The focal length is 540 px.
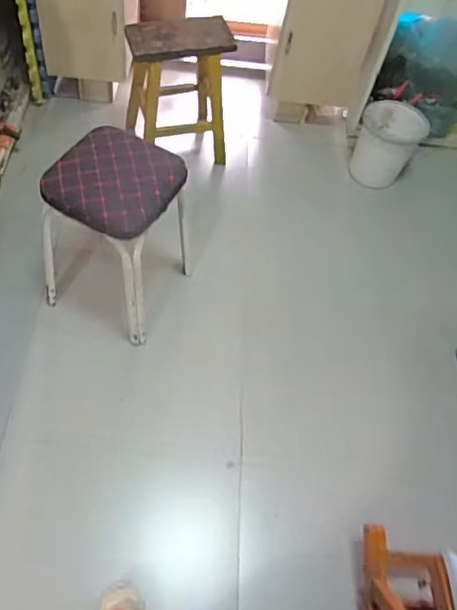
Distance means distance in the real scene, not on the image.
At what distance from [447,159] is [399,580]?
1.375 m

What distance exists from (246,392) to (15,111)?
1.236 metres

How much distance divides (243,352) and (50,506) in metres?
0.617

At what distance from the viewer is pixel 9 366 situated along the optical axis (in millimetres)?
1400

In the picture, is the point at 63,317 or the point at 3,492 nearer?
the point at 3,492

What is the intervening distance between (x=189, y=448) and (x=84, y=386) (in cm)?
32.4

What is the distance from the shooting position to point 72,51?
177.8 cm

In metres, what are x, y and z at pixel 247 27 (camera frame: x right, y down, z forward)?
(0.072, -1.102, 2.086)

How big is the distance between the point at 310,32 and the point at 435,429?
1.258 meters

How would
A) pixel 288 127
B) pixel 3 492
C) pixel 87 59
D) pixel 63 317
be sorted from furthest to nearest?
pixel 288 127 > pixel 87 59 > pixel 63 317 > pixel 3 492

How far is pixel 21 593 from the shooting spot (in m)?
1.192

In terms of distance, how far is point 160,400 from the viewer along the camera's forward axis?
147.3 centimetres

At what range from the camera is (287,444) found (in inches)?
57.28

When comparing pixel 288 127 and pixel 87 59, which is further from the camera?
pixel 288 127

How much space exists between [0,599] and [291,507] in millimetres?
692

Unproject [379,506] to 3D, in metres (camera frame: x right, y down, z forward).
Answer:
(0.367, 0.495, 1.425)

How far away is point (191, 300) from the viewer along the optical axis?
1583 millimetres

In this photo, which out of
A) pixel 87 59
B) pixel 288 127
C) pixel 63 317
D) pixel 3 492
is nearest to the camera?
pixel 3 492

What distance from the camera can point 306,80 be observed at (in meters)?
1.876

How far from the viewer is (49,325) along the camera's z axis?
1.478m

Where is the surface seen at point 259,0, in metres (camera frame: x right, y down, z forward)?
(0.137, -1.380, 2.377)

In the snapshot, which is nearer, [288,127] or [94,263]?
[94,263]

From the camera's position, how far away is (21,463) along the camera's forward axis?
131.7cm
